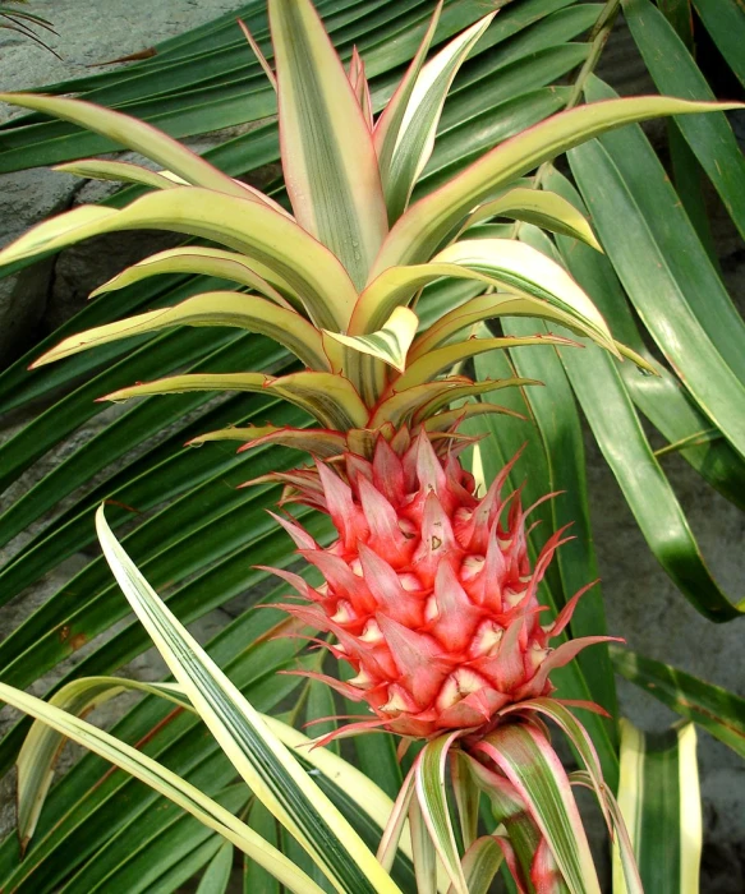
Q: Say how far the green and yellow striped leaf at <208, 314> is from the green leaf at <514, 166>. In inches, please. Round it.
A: 5 in
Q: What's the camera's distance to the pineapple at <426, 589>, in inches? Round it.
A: 21 in
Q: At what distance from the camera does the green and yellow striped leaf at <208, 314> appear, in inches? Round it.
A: 20 in
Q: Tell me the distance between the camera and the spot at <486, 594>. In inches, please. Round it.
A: 20 in
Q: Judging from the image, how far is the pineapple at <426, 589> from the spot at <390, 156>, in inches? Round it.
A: 7 in
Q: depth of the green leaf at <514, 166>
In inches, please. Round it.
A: 19 in
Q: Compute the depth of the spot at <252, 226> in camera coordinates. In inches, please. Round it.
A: 19 in
